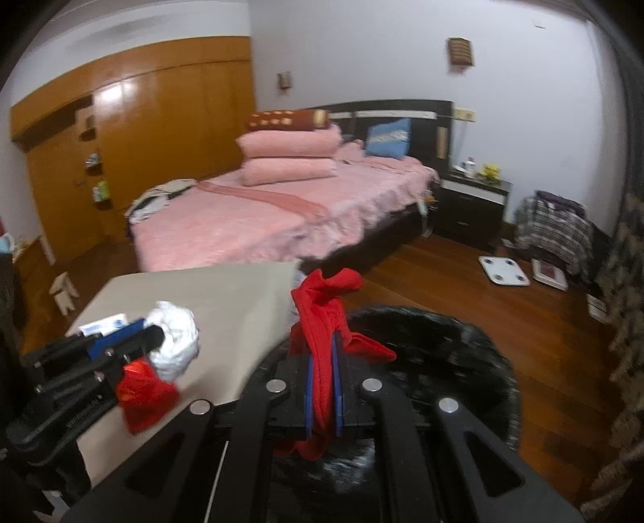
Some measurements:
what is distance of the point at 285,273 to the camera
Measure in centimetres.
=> 52.8cm
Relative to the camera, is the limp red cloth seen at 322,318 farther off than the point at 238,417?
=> yes
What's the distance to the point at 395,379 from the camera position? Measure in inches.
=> 15.2in
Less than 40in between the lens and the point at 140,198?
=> no
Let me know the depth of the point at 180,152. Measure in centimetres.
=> 256.7cm
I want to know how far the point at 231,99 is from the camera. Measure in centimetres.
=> 269.8cm
